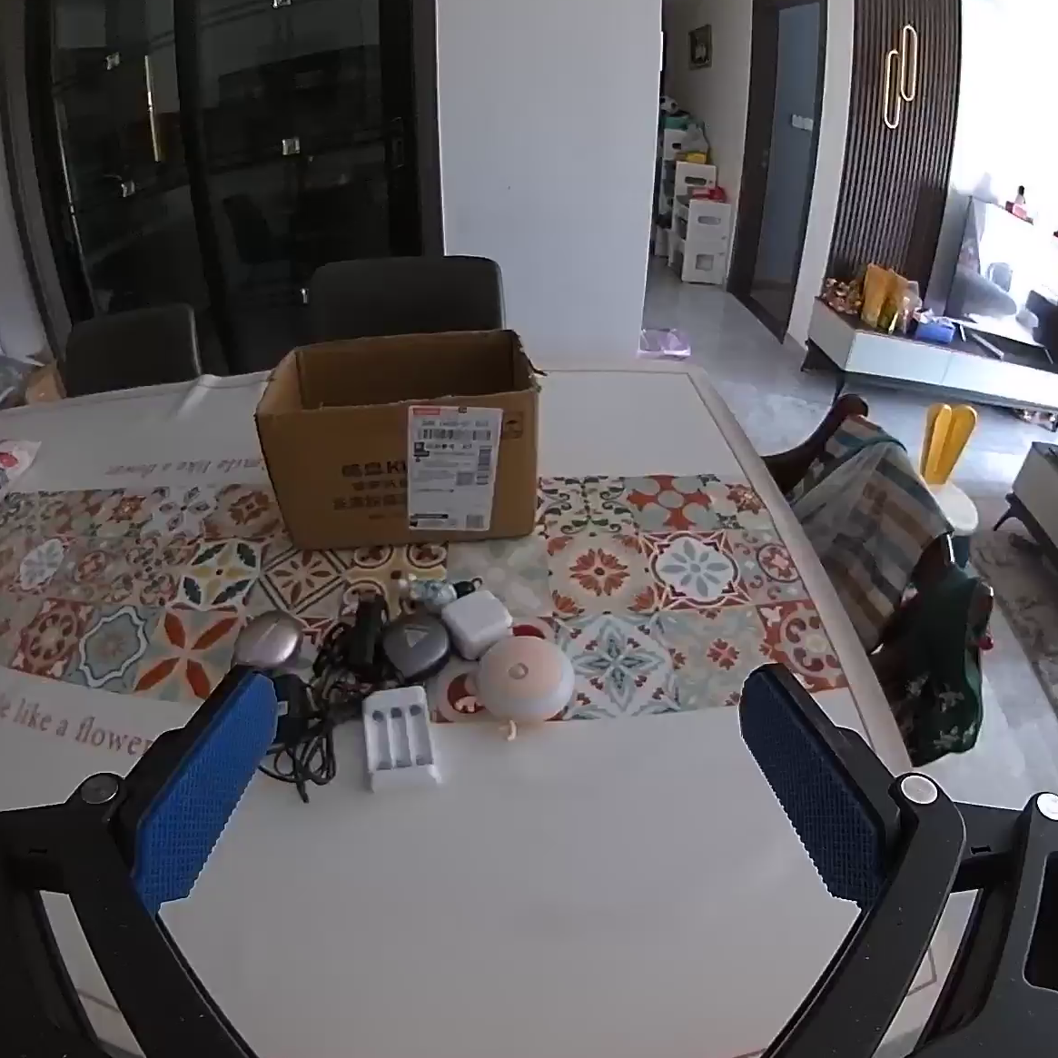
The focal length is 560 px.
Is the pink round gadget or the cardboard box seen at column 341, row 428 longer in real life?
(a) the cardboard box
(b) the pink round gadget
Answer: (a)
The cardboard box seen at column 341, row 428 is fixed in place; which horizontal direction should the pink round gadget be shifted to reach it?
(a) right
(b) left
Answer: (b)
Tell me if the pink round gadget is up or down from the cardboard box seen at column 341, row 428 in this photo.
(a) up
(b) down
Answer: (b)
